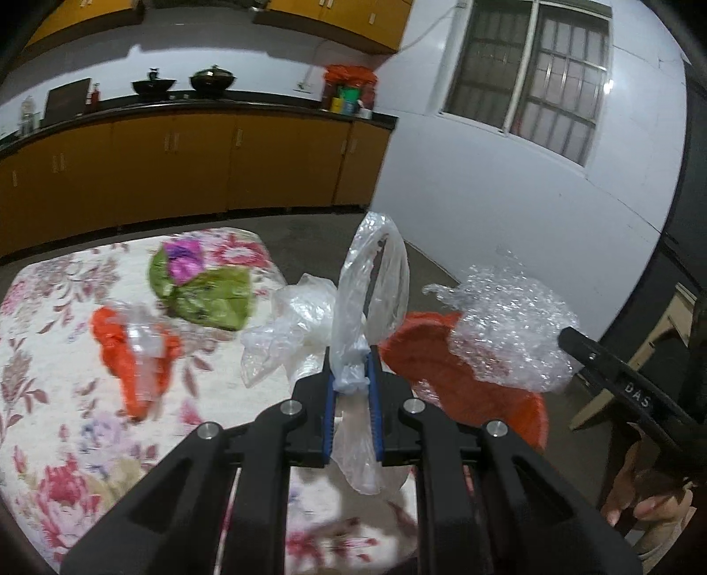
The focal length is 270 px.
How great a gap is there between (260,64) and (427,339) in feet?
7.198

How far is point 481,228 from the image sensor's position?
4.735 ft

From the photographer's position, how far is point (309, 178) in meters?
1.745

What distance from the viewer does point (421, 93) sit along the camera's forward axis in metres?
1.540

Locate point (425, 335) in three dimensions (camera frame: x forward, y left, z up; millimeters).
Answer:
(409, -116, -72)

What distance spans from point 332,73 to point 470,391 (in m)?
2.310

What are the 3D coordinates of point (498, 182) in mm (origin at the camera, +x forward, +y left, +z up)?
(1289, -832, 598)

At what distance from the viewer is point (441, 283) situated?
1.566 meters

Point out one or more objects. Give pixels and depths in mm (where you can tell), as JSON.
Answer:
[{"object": "clear plastic bag", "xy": [371, 283]}, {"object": "floral tablecloth", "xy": [53, 389]}, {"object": "red basket", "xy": [442, 372], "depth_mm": 445}, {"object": "orange bag", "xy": [128, 350], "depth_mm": 190}]

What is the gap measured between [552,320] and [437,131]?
178.3cm

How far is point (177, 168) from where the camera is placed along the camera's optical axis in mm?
1199

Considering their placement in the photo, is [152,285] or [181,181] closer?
[152,285]

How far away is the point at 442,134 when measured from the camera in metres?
1.508

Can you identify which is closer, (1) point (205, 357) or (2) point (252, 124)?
(1) point (205, 357)

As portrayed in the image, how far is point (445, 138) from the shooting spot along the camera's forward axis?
150.2 centimetres

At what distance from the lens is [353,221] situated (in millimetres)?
2046

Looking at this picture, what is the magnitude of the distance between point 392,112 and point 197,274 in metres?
2.081

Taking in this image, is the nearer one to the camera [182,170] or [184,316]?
[184,316]
